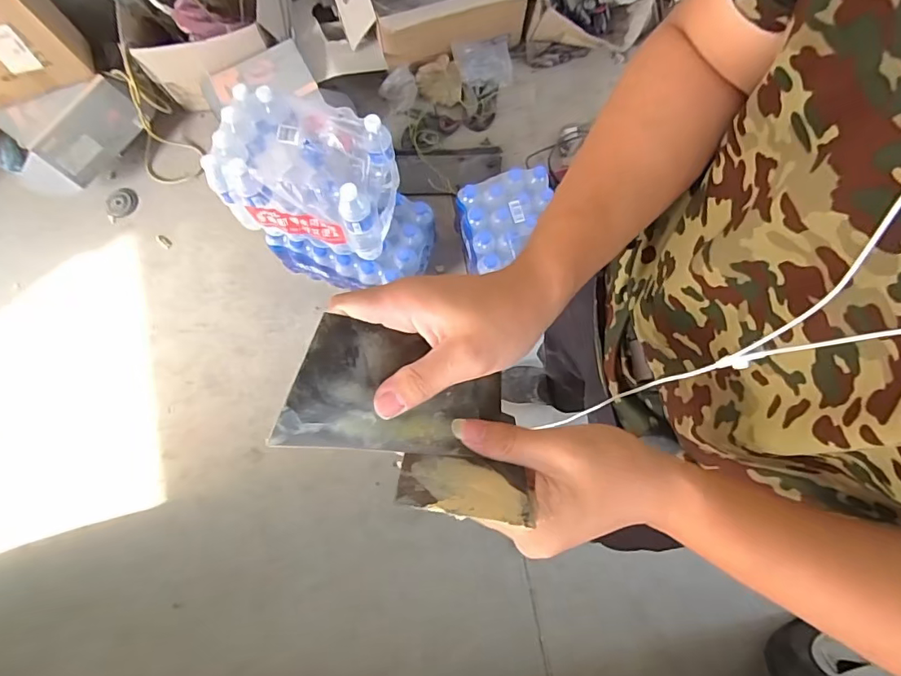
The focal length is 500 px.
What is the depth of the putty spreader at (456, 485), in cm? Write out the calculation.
Edge pixels: (398, 476), (533, 496)
Actual size ≈ 7.6 cm
Apparent size = sqrt((533 - 398)^2 + (496 - 476)^2) = 136 px
Distance from the camera = focal length * actual size / apparent size = 500 * 7.6 / 136 = 27.9 cm
